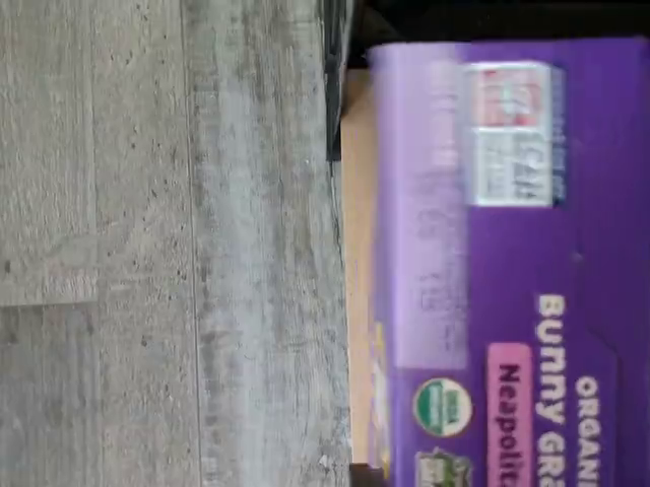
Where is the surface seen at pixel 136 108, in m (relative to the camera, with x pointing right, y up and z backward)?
(-0.121, 0.090, -0.377)

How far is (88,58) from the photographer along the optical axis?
37.7 centimetres

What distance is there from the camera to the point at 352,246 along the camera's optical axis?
12.09 inches

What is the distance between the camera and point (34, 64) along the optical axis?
0.38 m

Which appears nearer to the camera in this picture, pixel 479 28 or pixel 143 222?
pixel 479 28

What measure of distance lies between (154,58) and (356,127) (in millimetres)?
152

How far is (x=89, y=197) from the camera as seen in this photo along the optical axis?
373 millimetres

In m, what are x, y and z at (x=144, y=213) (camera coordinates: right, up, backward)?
(-0.115, 0.025, -0.374)

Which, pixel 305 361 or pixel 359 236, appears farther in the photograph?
pixel 305 361

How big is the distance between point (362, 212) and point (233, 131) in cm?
12.0

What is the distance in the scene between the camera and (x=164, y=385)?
37.0cm

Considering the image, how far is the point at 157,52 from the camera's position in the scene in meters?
0.38

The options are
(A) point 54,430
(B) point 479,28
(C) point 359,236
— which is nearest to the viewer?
(B) point 479,28

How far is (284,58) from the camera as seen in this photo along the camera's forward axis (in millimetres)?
383

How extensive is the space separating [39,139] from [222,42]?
0.13 m

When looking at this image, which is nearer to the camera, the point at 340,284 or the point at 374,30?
the point at 374,30

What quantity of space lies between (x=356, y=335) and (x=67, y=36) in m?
0.26

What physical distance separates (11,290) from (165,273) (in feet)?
0.30

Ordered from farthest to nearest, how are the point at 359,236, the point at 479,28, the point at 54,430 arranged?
the point at 54,430 > the point at 359,236 > the point at 479,28

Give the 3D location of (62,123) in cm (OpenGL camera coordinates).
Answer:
(-16.5, 8.0, -37.5)

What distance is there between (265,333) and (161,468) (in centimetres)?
10.0

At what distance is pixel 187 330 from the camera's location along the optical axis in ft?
1.22

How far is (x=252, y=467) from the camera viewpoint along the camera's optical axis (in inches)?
14.58
